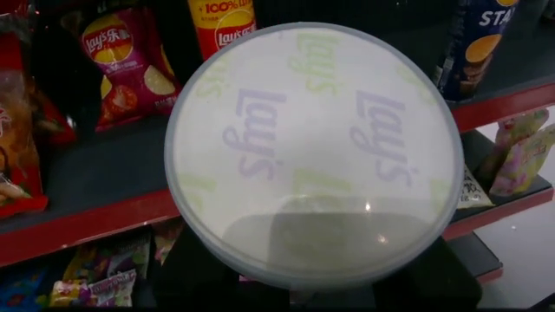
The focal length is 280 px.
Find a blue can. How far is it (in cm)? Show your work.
Pixel: (482, 16)
Edge pixels: (449, 39), (492, 54)
Size in the image = √((492 − 449)² + (54 − 39)²) = 46 px
True size ≈ 6.1 cm
Distance from the camera = focal length × true size ÷ size in the image = 280 × 6.1 ÷ 46 = 37.1 cm
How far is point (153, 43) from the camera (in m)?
0.469
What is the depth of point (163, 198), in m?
0.336
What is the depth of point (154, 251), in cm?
73.8
